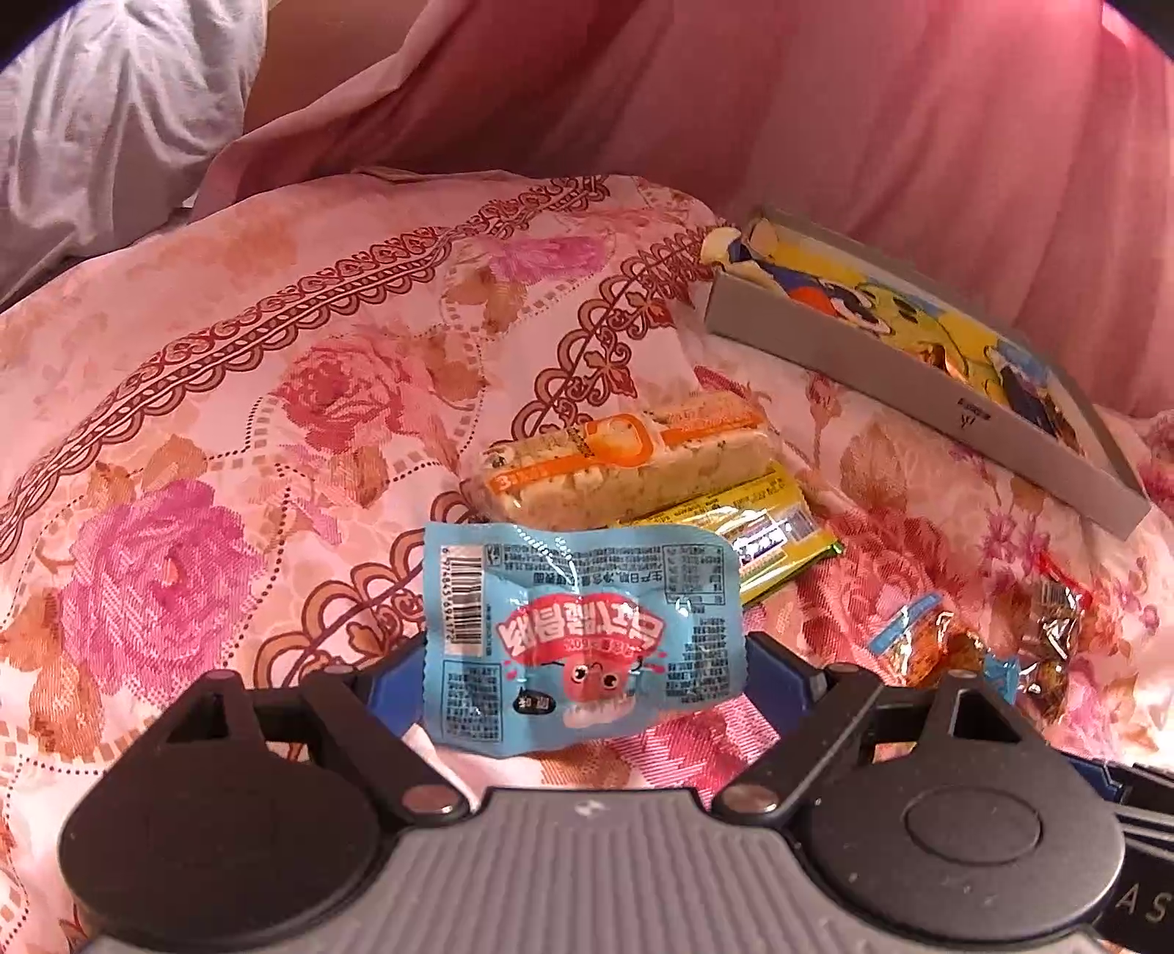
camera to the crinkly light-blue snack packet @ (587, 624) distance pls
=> Maybe 14.0cm.
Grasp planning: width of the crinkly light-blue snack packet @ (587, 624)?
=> It's about 5.8cm across.
